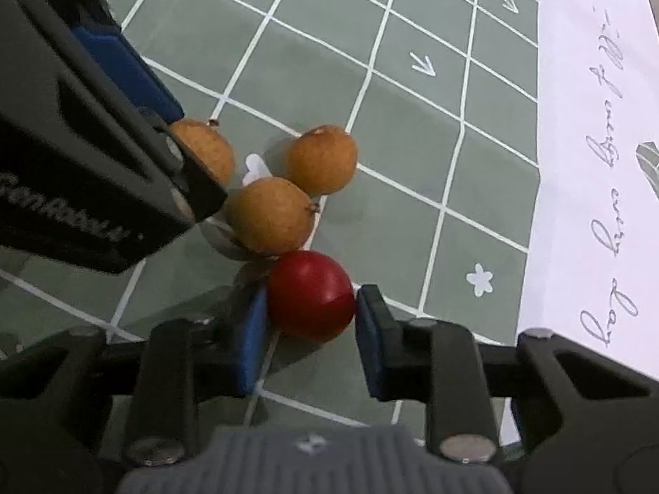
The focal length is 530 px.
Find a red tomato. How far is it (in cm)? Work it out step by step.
Location: (311, 299)
Endpoints: (310, 250), (310, 339)
Apparent span = 339 - 250 = 89 px
True span: about 2.4 cm
Distance = focal length * true span / apparent span = 530 * 2.4 / 89 = 14.3 cm
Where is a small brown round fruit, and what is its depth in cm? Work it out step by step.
Location: (322, 158)
Endpoints: (298, 139), (349, 182)
Apparent span = sqrt((349 - 298)^2 + (182 - 139)^2) = 67 px
True span: about 2.3 cm
Distance = focal length * true span / apparent span = 530 * 2.3 / 67 = 18.2 cm
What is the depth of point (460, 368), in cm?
7.9
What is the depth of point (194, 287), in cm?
16.2
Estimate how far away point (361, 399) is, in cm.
16.7
